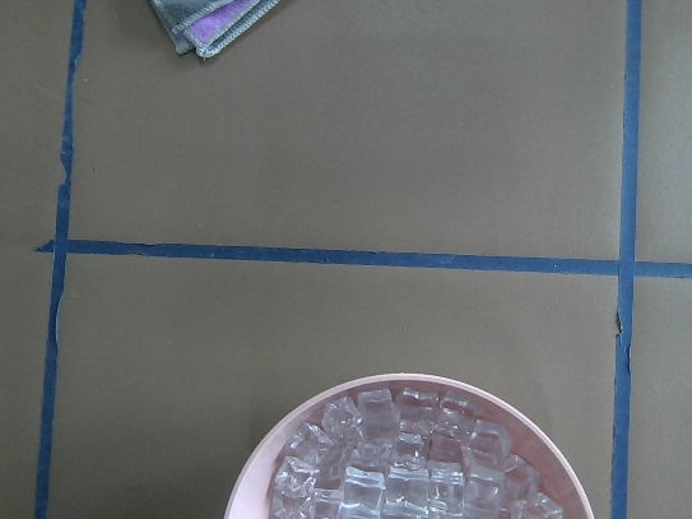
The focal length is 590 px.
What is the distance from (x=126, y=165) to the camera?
0.44 metres

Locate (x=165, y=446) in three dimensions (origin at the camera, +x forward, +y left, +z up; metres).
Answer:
(0.422, 0.129, -0.134)

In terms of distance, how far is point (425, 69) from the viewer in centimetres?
42.0

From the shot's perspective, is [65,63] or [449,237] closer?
[449,237]

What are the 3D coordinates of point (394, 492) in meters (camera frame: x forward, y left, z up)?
(0.351, -0.029, -0.140)

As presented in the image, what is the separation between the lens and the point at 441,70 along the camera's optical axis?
1.374ft

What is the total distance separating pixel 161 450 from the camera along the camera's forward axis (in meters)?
0.42

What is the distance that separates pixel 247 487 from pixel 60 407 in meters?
0.18

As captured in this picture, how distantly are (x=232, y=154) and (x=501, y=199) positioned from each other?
195 millimetres

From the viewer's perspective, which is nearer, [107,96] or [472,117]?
[472,117]

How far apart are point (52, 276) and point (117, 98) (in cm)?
13.9

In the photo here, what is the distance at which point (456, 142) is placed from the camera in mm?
414

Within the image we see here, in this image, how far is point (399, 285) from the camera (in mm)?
412

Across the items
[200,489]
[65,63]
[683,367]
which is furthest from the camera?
[65,63]

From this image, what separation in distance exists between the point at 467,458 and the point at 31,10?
1.476 feet

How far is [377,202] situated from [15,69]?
292mm

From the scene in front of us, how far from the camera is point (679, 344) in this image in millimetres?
391

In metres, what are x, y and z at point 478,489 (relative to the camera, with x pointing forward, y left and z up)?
(0.347, -0.079, -0.137)

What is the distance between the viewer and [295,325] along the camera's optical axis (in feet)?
1.37

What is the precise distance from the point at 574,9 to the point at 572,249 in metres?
0.17

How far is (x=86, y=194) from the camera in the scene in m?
0.44

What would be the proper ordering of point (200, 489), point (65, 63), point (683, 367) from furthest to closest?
point (65, 63) → point (200, 489) → point (683, 367)
